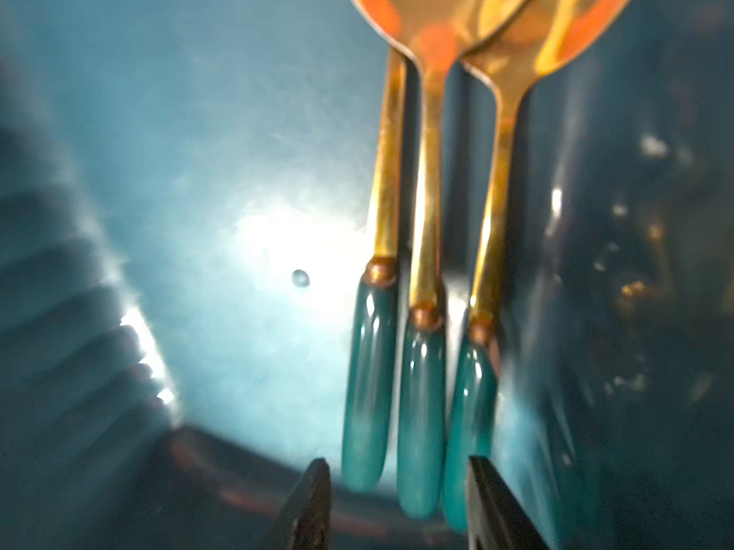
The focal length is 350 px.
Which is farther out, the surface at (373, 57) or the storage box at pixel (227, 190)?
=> storage box at pixel (227, 190)
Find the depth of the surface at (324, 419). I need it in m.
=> 0.130
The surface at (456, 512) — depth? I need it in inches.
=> 4.5
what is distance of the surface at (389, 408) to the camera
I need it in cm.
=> 10.8
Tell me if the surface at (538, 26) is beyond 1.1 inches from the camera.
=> yes
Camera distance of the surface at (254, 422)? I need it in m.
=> 0.143
